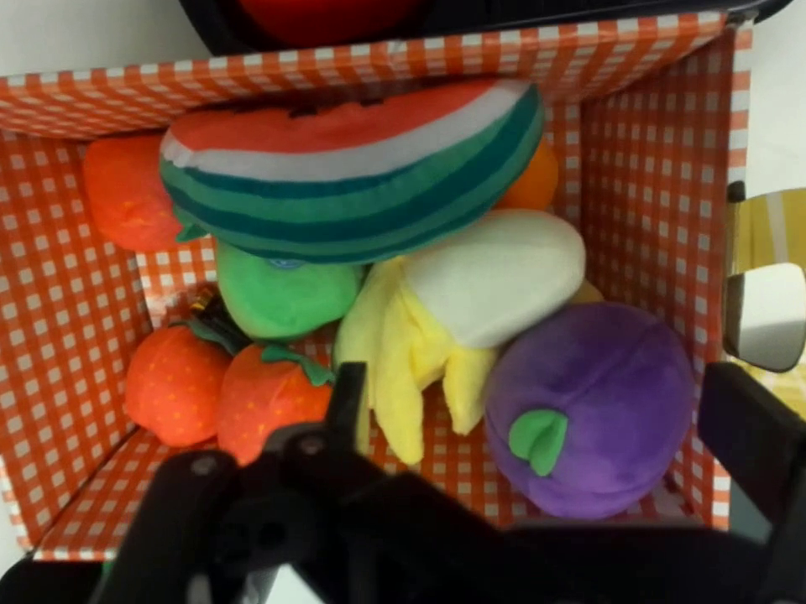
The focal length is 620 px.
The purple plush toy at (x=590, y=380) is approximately 2.5 in in width.
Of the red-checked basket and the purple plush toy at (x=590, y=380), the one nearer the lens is the purple plush toy.
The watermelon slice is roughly 1.9 in across.
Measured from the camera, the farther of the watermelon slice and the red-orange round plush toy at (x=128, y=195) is the red-orange round plush toy.
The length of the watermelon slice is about 4.7 in.
